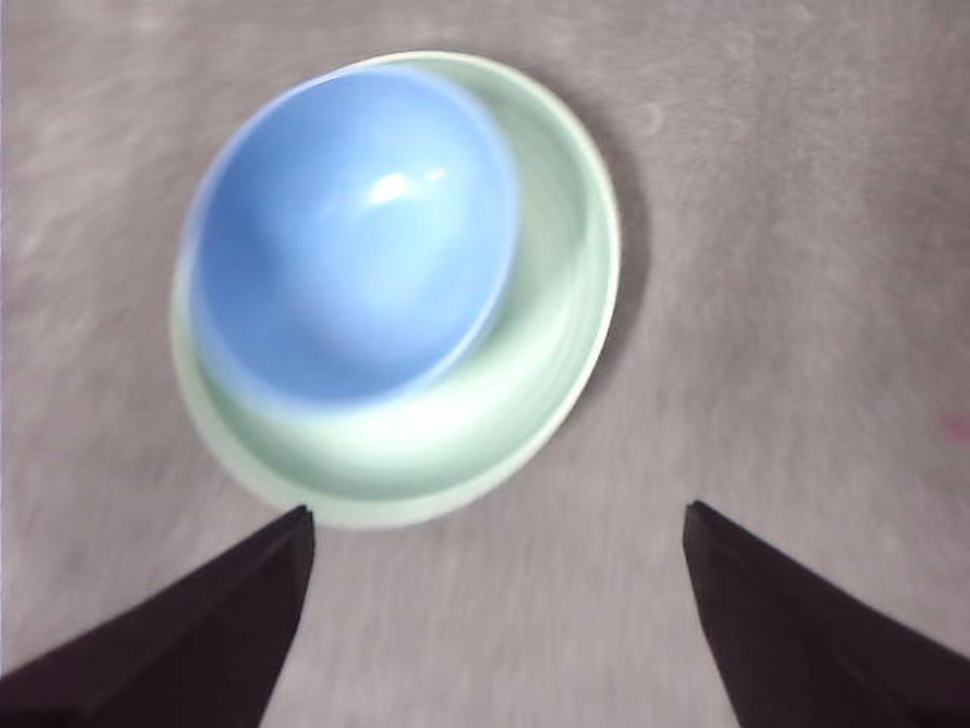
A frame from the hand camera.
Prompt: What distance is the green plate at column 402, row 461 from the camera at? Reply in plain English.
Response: Along the camera's viewing axis, the green plate at column 402, row 461 is 29.3 centimeters out.

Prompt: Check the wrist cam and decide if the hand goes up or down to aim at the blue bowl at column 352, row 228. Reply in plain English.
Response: To line up on the blue bowl at column 352, row 228, the camera view shows the gripper should go up.

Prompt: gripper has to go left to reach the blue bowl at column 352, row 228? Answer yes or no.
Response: yes

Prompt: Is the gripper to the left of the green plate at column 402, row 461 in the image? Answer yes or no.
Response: no

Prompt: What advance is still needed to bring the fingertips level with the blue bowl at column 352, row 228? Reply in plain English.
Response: The forward offset of the blue bowl at column 352, row 228 from the gripper's fingertips along the approach axis is 22.5 centimeters.

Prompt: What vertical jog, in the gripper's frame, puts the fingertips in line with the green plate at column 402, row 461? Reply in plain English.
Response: In the gripper's own frame, the vertical correction needed to align with the green plate at column 402, row 461 is 7.4 centimeters down.

